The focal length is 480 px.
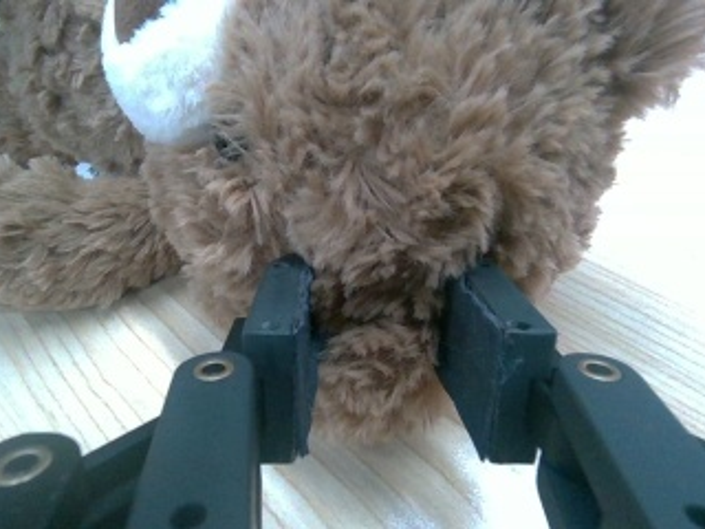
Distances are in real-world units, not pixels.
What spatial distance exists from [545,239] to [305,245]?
4.3 cm

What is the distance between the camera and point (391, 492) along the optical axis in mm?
123

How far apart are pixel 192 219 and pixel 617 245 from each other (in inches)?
5.64

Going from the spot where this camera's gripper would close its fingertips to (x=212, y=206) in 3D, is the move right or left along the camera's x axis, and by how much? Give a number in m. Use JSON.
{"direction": "left", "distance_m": 0.032}

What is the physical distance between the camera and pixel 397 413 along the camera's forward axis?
0.09m

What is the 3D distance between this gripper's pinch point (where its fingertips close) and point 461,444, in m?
0.05

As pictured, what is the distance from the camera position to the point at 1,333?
0.17 metres

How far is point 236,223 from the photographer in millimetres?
89

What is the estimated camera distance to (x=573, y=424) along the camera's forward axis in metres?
0.06

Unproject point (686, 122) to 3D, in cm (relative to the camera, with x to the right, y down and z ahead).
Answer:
(14.2, -6.1, 20.8)

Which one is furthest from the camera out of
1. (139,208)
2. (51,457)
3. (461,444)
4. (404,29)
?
(139,208)

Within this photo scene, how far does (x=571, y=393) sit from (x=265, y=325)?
0.04 metres

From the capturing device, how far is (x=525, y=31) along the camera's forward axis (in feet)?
0.26

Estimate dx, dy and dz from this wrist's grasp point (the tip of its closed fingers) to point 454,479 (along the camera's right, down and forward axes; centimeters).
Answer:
(2.1, 4.8, 1.0)

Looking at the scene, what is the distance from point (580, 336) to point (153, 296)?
148 mm

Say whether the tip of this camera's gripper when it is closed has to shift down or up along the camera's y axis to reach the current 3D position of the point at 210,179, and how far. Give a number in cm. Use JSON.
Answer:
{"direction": "up", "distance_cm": 2.3}

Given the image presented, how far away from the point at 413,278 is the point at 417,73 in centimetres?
3.4

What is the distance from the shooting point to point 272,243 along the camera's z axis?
9.0cm

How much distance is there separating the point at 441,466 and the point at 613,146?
0.09 meters

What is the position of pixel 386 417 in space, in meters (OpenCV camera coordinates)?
(0.007, 0.030, 0.093)

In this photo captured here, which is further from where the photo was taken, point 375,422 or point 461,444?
point 461,444

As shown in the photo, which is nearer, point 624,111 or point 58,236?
point 624,111

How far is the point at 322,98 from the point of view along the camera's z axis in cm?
7.9

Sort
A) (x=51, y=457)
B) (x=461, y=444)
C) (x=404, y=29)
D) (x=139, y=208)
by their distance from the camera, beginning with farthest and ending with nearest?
1. (x=139, y=208)
2. (x=461, y=444)
3. (x=404, y=29)
4. (x=51, y=457)

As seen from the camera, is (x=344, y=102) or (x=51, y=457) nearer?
(x=51, y=457)

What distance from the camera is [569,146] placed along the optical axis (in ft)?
0.27

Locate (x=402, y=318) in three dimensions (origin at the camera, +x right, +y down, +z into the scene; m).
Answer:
(0.009, 0.010, 0.089)
